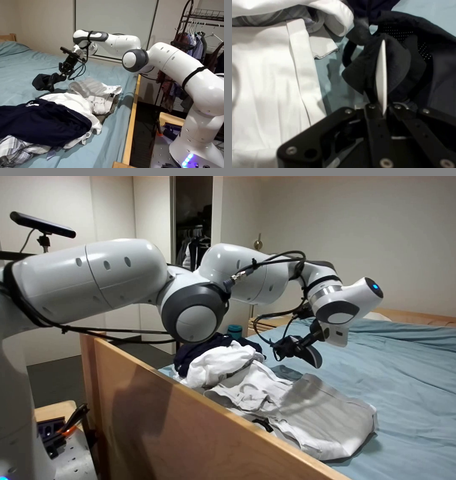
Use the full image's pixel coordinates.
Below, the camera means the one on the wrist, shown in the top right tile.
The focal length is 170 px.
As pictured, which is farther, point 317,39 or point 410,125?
point 317,39

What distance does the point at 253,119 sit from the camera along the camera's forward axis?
256 mm

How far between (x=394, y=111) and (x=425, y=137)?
3.8 centimetres

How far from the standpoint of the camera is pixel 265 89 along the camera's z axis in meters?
0.27

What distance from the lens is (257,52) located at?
274mm

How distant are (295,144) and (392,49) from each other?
108mm

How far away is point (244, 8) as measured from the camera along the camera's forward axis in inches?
8.67

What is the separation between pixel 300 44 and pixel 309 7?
0.213 feet

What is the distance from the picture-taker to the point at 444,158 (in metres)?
0.07

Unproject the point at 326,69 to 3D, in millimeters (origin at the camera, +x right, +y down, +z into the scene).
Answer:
(-32, -26, 314)

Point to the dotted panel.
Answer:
(398, 34)

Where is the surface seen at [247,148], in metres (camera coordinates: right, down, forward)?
(-0.135, 0.091, 0.241)

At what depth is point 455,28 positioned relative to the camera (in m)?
0.45

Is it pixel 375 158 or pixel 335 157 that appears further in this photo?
pixel 335 157

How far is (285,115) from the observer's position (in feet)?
0.88

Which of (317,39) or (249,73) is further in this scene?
(317,39)

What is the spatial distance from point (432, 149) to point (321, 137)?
55 millimetres

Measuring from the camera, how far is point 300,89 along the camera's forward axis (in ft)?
0.92
